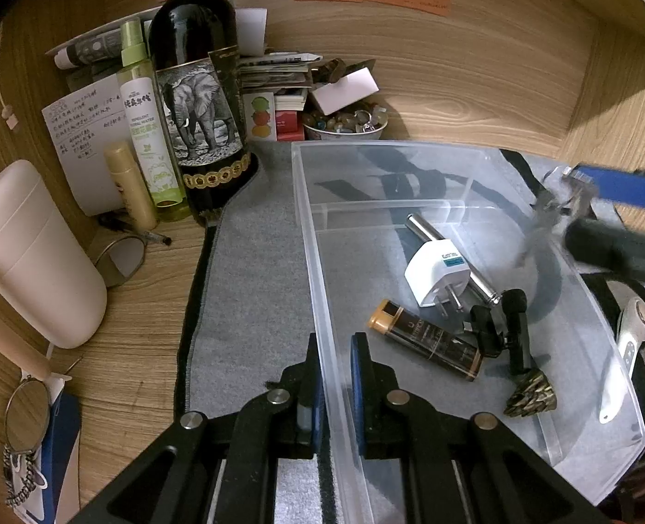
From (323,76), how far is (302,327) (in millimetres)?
266

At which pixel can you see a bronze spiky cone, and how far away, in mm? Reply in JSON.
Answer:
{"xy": [532, 395], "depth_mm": 122}

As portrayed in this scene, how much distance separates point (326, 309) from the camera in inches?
4.26

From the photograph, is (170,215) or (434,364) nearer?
(434,364)

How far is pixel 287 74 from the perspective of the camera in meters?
0.228

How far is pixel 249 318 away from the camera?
0.190m

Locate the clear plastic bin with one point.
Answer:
[313,258]

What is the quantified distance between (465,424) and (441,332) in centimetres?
10.5

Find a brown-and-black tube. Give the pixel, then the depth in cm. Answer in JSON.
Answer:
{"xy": [428, 339], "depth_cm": 16.1}

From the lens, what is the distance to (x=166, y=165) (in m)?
0.230

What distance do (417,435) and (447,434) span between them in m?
0.012

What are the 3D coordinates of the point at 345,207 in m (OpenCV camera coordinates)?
(0.019, -0.045, 0.231)

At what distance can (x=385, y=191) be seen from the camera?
225mm

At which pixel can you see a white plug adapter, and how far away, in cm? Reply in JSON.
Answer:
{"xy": [437, 272], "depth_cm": 16.7}

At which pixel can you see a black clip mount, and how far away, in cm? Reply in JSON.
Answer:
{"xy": [511, 333], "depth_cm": 16.0}

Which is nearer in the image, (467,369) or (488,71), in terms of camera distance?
(467,369)

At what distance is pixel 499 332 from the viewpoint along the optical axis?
0.534 ft

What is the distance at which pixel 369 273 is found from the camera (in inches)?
8.33

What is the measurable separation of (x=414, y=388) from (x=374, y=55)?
39.0cm

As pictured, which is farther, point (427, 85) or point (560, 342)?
point (427, 85)

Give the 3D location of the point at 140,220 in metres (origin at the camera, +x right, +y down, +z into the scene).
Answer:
(-0.195, -0.045, 0.257)

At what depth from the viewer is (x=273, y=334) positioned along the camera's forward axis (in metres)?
0.181
